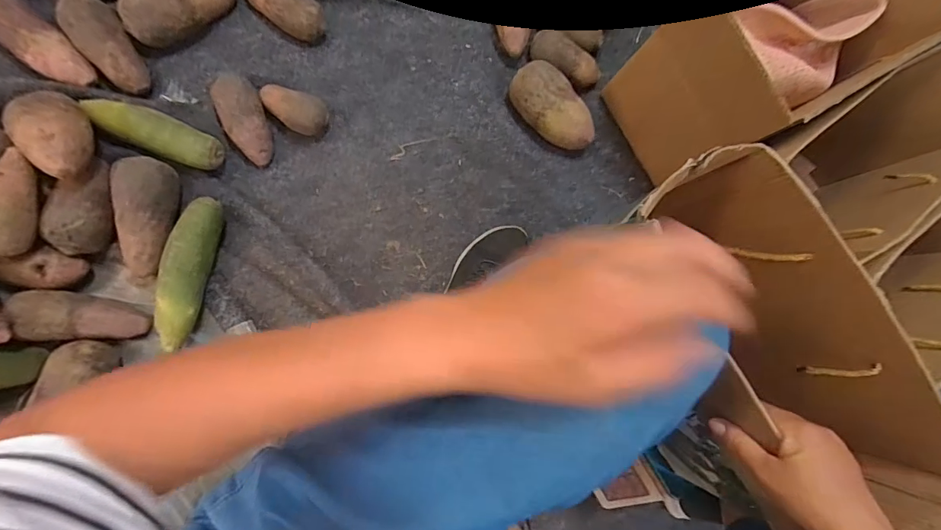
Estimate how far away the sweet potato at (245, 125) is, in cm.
65.0
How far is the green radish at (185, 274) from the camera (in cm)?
60.0
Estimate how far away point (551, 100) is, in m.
0.683
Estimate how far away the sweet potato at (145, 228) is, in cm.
60.3
